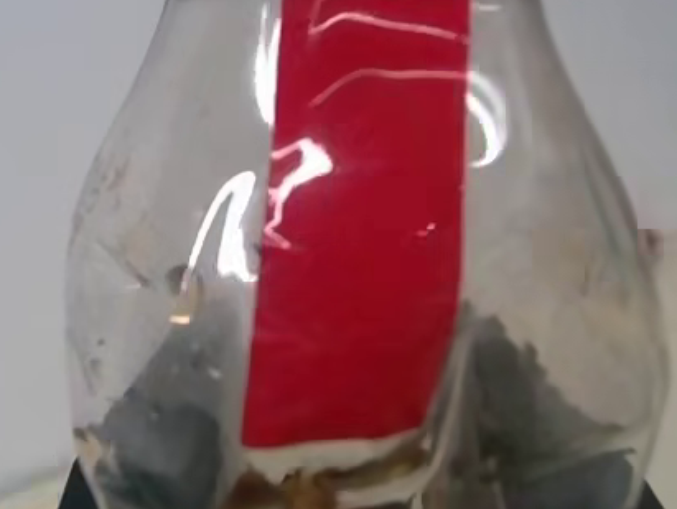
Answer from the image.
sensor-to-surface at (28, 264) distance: 44.3 centimeters
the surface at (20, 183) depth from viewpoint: 43.0 centimeters
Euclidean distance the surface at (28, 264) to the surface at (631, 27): 51.0 centimeters
